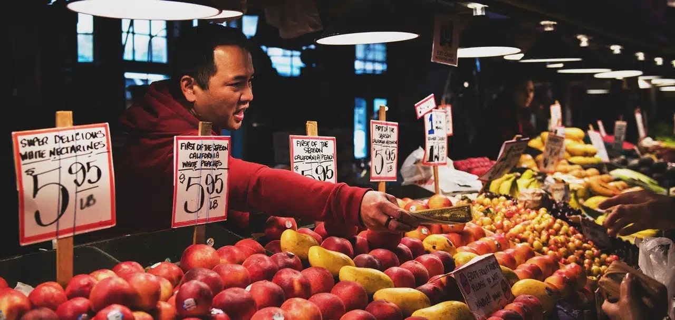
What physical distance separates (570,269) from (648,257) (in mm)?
552

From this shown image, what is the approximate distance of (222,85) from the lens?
8.70 ft

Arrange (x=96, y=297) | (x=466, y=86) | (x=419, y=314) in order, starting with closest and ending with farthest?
(x=96, y=297) < (x=419, y=314) < (x=466, y=86)

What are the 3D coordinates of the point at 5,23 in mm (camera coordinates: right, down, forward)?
(-2752, -1132, 4820)

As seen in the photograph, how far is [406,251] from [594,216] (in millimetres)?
3060

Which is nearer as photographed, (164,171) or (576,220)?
(164,171)

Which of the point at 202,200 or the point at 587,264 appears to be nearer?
the point at 202,200

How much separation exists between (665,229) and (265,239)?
1.93m

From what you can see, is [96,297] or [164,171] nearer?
[96,297]

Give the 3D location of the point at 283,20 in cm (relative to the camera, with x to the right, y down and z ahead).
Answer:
(-35, -90, 375)

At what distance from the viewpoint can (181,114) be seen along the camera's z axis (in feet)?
8.41

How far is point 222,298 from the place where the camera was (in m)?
1.76

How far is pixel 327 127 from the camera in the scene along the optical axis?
305 inches

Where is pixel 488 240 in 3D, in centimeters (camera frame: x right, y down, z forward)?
(80, 43, 308)

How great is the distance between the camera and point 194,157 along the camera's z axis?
6.86ft

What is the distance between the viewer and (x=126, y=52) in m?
6.59

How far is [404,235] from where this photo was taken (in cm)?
300

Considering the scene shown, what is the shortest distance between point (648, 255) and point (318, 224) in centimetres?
184

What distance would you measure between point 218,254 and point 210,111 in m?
0.84

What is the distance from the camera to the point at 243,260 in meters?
2.17

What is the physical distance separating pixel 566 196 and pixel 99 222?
418cm

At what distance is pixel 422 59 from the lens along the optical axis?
9.09 meters

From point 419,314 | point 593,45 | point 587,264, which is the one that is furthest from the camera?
point 593,45
